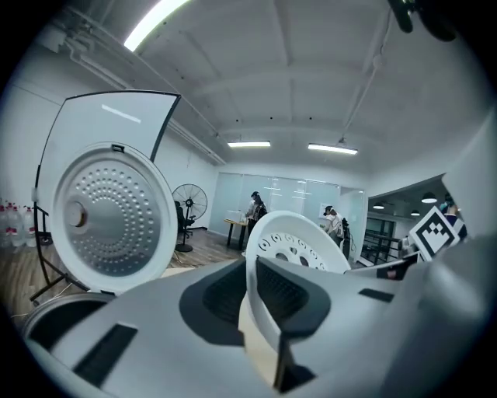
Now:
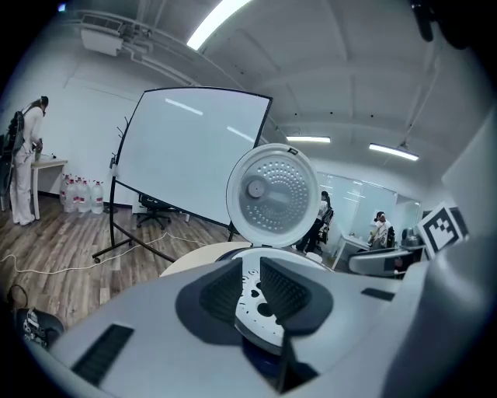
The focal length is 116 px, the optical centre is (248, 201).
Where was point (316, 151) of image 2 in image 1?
[257, 156]
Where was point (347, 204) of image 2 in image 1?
[294, 202]
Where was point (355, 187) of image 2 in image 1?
[299, 186]
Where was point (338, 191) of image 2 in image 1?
[285, 191]
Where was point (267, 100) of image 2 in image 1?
[174, 98]
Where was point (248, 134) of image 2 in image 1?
[145, 139]
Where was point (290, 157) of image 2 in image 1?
[111, 160]
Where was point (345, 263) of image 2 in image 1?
hidden
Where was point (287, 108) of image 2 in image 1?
[227, 114]
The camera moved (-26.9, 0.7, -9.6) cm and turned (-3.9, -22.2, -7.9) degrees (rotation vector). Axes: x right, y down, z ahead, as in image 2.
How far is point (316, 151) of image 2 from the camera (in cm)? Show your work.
In image 1: (257, 156)
Lens distortion: too large to triangulate
Depth ~ 364.4 cm
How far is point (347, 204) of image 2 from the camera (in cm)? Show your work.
In image 1: (294, 202)
Lens distortion: too large to triangulate
Depth ~ 289.3 cm
